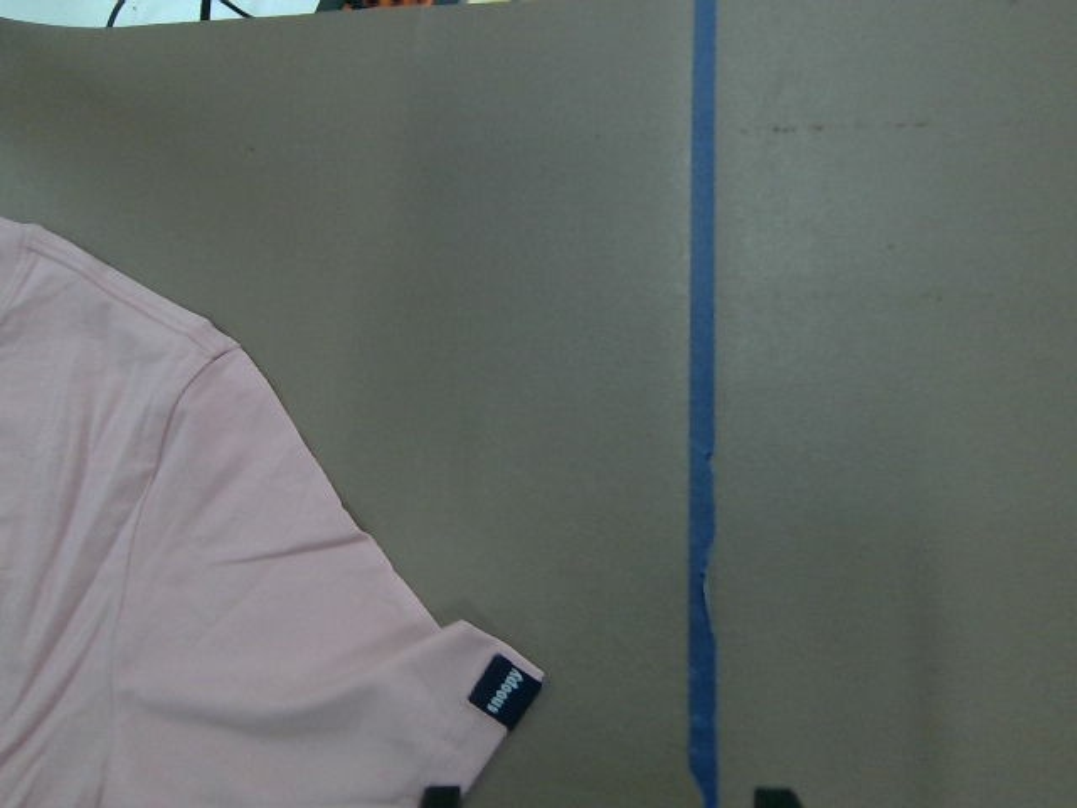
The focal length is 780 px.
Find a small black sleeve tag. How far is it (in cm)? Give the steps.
Pixel: (507, 691)
Endpoints: (489, 715), (519, 669)
Size in pixels = sqrt((519 - 489)^2 + (715 - 669)^2) = 55 px
Real size ≈ 2.0 cm
Distance = focal length * real size / size in pixels = 780 * 2.0 / 55 = 28.4 cm
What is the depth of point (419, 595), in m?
0.307
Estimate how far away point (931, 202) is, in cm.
32.1
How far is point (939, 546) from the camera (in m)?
0.285
